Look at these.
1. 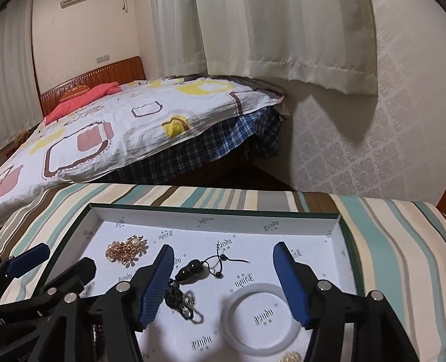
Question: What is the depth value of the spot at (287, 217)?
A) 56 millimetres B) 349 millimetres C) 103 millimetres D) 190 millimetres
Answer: D

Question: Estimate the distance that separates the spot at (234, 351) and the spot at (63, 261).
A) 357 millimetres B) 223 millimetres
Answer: B

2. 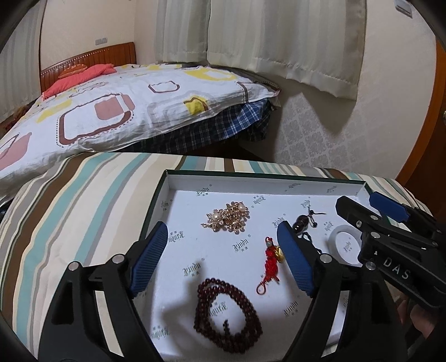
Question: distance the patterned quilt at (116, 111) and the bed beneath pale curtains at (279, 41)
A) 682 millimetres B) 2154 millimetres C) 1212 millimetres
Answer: A

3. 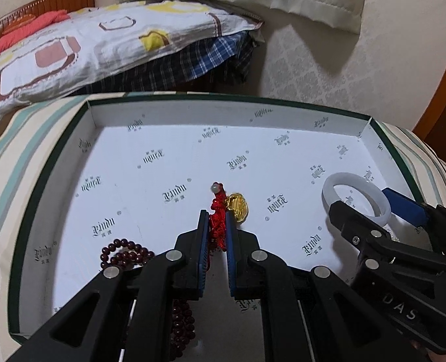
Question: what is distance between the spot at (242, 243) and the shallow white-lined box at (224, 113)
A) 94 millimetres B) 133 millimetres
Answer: B

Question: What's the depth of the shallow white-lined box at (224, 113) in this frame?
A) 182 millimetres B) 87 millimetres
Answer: A

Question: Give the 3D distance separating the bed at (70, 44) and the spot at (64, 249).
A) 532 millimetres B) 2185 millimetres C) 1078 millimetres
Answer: A

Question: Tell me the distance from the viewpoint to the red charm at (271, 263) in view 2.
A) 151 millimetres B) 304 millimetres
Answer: A

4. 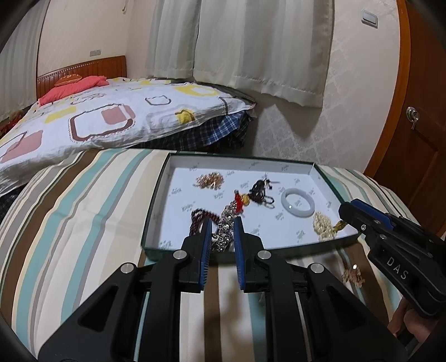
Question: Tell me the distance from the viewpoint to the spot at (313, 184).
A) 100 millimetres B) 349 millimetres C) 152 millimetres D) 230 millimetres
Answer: B

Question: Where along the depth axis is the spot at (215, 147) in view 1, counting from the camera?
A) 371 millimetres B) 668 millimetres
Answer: B

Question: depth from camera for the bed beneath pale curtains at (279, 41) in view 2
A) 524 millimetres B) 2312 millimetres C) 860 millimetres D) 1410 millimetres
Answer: A

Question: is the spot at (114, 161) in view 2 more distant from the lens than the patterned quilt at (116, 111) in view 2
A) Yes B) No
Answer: B

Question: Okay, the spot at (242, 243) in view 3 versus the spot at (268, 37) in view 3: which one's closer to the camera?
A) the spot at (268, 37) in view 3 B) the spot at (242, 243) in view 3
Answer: B

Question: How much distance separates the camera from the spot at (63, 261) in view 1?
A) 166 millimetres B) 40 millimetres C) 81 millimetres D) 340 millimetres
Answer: A

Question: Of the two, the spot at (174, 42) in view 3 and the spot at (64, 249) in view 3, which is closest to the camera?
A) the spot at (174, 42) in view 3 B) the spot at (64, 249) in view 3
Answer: B

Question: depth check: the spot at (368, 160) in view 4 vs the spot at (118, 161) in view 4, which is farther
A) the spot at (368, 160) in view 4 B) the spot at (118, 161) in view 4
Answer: A

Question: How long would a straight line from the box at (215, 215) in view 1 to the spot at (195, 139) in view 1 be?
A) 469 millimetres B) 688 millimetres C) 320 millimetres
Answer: A

